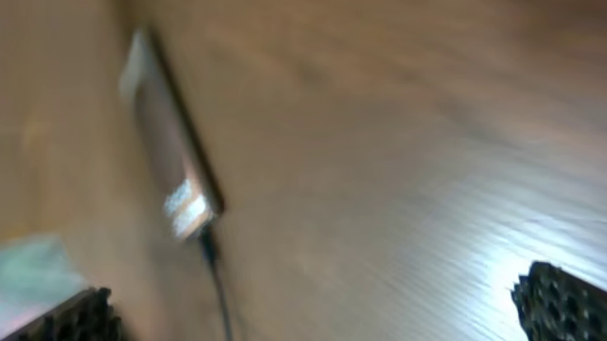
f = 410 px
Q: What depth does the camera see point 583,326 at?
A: From the lens, point 583,326 is about 75 mm away.
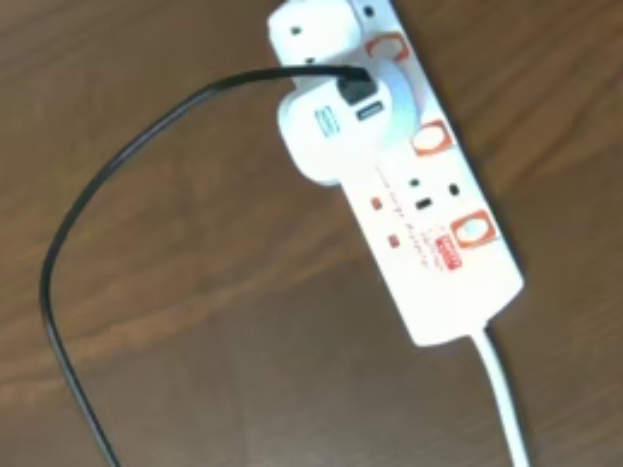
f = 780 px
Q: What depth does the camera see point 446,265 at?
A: From the lens, point 446,265 is about 414 mm away.
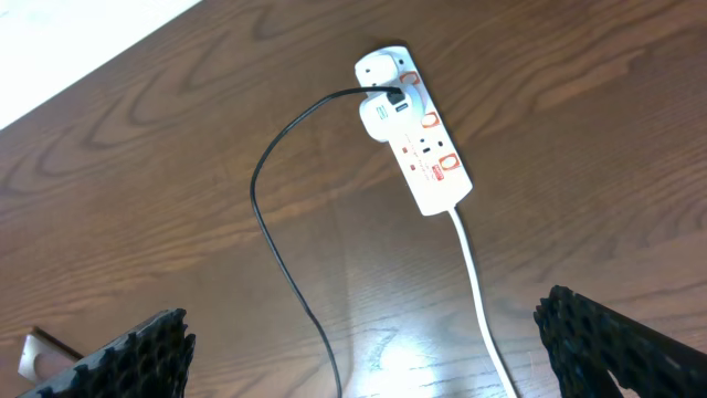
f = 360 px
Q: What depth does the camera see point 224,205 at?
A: From the lens, point 224,205 is about 506 mm away.
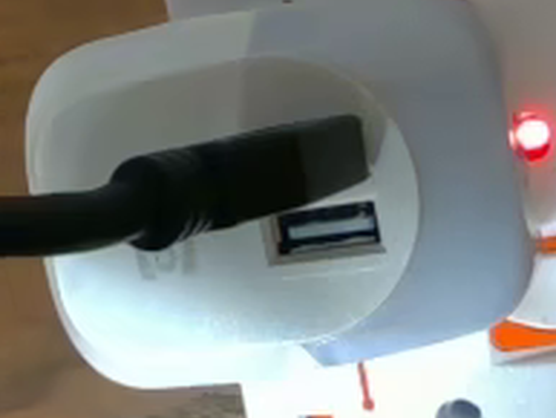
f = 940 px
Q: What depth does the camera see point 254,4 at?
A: From the lens, point 254,4 is about 144 mm away.
